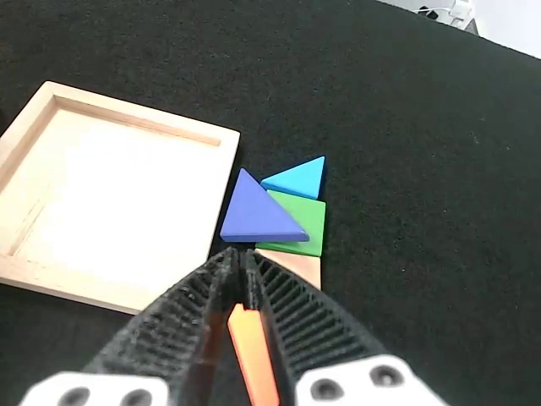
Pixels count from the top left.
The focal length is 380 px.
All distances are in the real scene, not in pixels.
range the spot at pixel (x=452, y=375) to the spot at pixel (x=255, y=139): 17 centimeters.
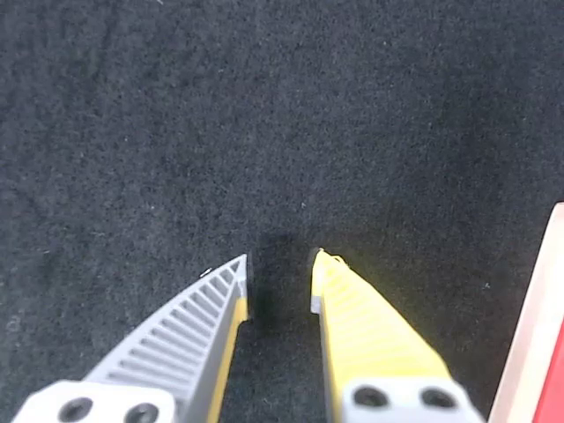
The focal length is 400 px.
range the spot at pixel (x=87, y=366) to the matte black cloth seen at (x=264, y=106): 11 centimeters.
